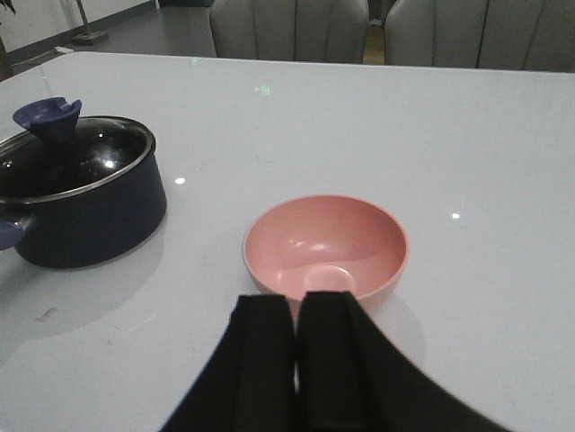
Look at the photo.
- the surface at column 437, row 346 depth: 0.340 m
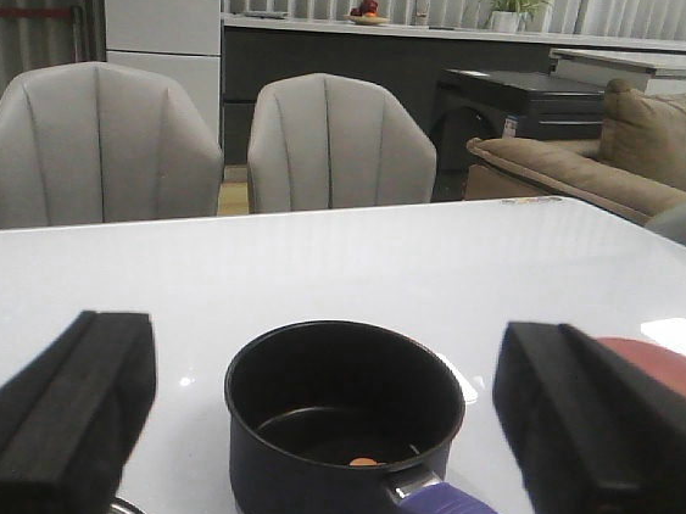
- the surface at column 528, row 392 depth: 0.094 m
